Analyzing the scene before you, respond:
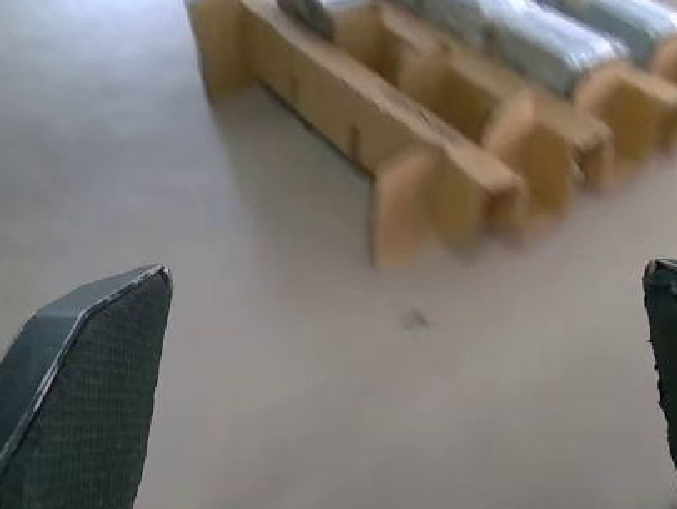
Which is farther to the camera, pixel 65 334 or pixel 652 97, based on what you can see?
pixel 652 97

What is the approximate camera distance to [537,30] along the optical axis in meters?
0.245

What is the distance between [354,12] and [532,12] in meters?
0.071

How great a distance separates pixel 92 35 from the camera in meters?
0.349

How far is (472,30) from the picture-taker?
0.849ft

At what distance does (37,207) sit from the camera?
250 millimetres

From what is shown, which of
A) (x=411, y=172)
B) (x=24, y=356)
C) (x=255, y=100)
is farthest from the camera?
(x=255, y=100)

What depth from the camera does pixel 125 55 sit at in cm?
33.5

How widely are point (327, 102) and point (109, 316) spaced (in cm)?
19.9

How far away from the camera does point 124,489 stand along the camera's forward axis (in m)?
0.082

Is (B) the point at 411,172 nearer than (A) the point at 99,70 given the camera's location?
Yes

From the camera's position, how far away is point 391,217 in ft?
0.725

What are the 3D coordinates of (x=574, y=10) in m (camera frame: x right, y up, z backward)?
(0.096, 0.099, -0.263)

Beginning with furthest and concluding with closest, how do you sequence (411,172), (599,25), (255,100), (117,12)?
(117,12), (255,100), (599,25), (411,172)

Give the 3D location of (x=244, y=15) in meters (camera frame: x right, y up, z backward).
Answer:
(-0.041, 0.104, -0.284)

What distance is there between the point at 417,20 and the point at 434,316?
132 mm

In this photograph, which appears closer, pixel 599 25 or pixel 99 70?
pixel 599 25

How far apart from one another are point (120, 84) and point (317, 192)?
0.124m

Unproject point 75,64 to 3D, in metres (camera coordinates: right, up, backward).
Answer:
(-0.132, 0.096, -0.328)

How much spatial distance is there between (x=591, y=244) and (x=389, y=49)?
0.112m

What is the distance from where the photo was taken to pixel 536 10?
25.5cm

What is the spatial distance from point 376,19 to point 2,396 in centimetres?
24.3

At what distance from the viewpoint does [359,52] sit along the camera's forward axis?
0.271 metres
